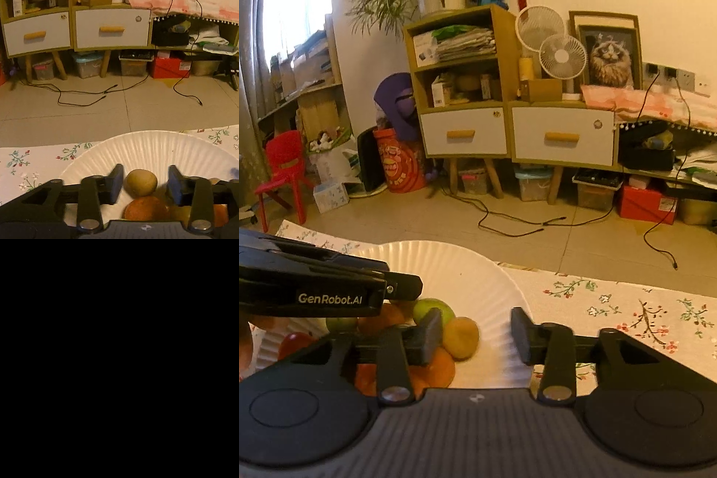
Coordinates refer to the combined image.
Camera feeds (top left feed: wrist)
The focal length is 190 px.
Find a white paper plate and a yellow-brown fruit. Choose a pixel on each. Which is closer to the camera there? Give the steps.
White paper plate: pixel (151, 147), depth ~ 19.4 cm
Yellow-brown fruit: pixel (141, 182), depth ~ 16.1 cm
Compare the depths: 16.1 < 19.4
Answer: yellow-brown fruit
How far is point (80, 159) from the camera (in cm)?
16.4
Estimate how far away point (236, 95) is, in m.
1.000
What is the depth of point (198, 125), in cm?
78.9
